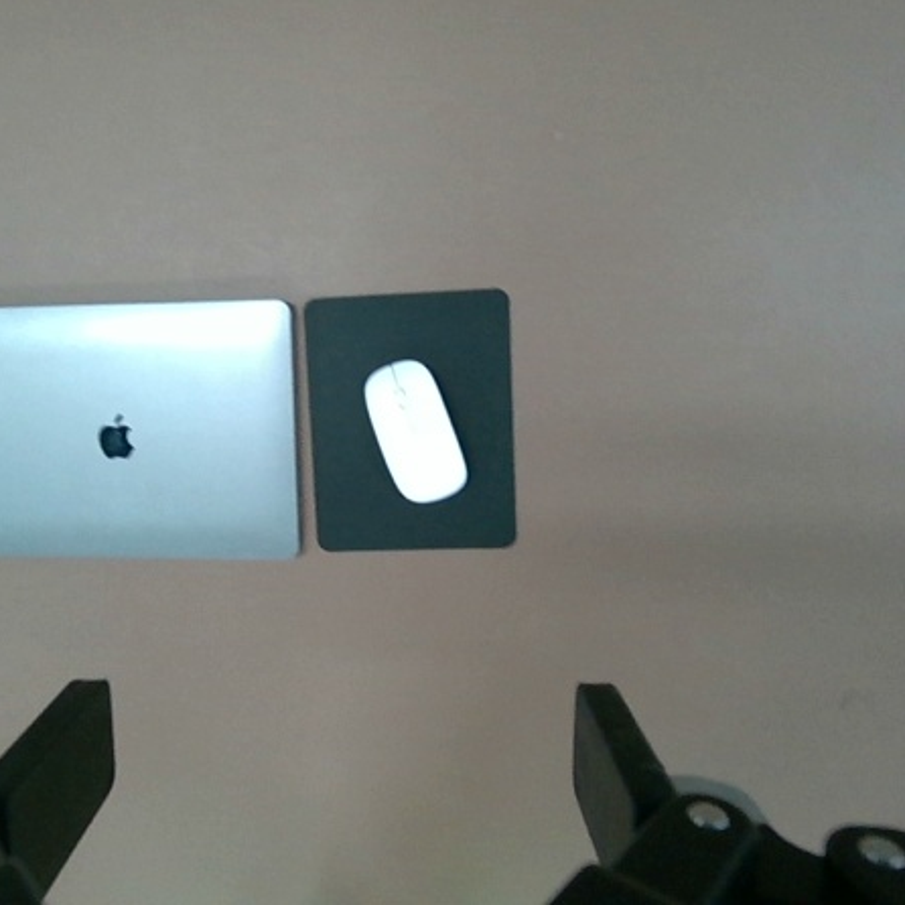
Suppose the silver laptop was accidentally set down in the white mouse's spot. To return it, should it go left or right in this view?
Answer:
Left.
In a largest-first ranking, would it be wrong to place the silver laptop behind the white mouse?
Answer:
Yes.
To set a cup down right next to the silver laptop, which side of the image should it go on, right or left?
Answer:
Left.
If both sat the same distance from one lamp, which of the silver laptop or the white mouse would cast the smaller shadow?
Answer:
The white mouse.
